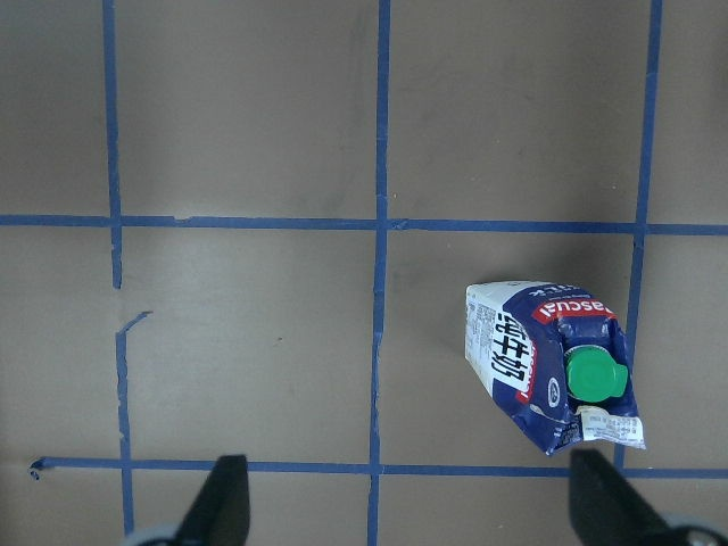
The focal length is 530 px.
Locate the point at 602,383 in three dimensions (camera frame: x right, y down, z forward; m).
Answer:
(0.135, 0.067, 0.307)

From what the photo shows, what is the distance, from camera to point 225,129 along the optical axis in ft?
1.564

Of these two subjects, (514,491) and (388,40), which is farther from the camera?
(514,491)

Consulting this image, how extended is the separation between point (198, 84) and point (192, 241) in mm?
142

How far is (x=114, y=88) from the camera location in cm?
47.2

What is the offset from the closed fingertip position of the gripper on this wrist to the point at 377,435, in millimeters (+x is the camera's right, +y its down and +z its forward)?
(-5, 102, 356)

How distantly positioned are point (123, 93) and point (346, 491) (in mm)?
432

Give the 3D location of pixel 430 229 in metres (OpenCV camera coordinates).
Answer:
(0.055, -0.037, 0.488)

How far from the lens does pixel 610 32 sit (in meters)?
0.463

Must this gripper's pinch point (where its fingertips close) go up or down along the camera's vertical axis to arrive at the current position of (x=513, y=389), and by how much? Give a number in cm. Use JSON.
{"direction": "down", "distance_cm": 2.5}

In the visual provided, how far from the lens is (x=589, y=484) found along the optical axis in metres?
0.132

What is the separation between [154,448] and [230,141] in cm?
30.9

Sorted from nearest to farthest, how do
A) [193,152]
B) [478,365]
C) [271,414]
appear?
1. [478,365]
2. [193,152]
3. [271,414]

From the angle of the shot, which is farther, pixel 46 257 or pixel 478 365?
pixel 46 257

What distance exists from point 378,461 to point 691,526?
0.320 m

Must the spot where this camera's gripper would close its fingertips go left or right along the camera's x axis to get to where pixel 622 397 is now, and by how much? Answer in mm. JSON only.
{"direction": "right", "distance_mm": 138}

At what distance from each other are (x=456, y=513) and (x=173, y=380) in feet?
1.016

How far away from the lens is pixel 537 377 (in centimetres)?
34.5

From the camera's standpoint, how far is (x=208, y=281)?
496 millimetres

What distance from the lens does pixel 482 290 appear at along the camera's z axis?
0.459 meters

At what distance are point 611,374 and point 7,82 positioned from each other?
549 mm

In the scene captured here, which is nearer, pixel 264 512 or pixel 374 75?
pixel 374 75

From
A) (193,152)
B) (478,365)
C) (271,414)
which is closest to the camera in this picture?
(478,365)

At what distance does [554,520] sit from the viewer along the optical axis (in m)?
0.526

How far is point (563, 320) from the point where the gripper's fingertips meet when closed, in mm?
201

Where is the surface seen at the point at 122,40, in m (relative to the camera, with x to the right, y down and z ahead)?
(-0.221, -0.204, 0.467)

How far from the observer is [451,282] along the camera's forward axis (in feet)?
1.623
